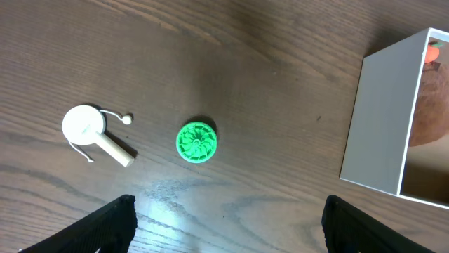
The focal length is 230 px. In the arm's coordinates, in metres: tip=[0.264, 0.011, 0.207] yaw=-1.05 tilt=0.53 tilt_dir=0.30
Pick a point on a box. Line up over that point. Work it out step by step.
Box: at (382, 120)
Spot straight below the gripper: (205, 163)
Gap right in the image ≈ 0.215 m
Gap up in the image ≈ 0.054 m
Image right, in the arm's axes = (cos(yaw), sin(yaw)) = (cos(-1.05), sin(-1.05)) = (0.498, -0.867)
Image up, in the arm's axes = (-sin(yaw), cos(yaw)) = (0.867, 0.498)
Move = gap right * image right + gap up * image up = 0.215 * (0.498, -0.867) + 0.054 * (0.867, 0.498) = (0.154, -0.160) m
New position = tip + move = (0.264, 0.011) + (0.154, -0.160) = (0.418, -0.149) m
Distance to move = sqrt(0.154^2 + (-0.160)^2) = 0.222 m
Lined up already (within 0.02 m)? 0.222 >= 0.02, so no
